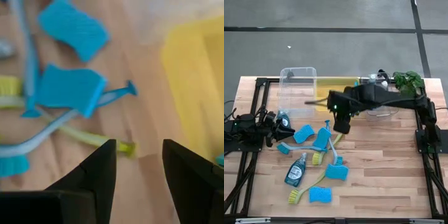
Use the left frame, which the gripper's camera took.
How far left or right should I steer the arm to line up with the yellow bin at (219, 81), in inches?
6.6 in right
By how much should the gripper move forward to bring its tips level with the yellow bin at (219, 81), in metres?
Around 0.276 m
